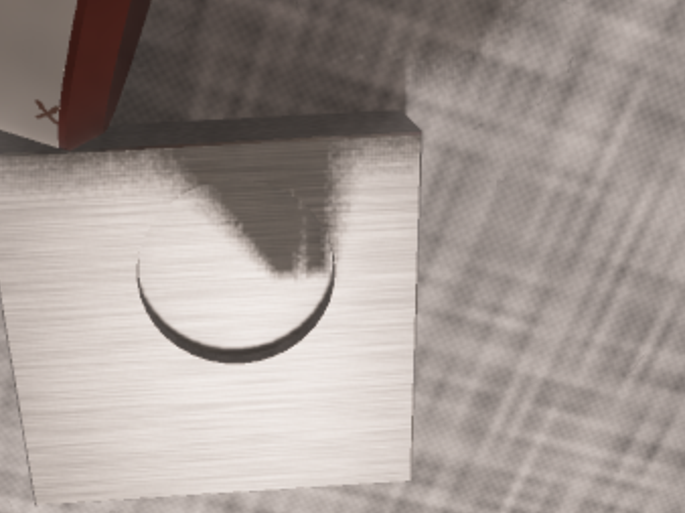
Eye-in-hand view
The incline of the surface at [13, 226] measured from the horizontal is 0 degrees.
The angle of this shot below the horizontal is 68 degrees.
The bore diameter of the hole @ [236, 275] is 4 centimeters.
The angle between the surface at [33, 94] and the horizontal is 44 degrees.
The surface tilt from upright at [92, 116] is 23 degrees.
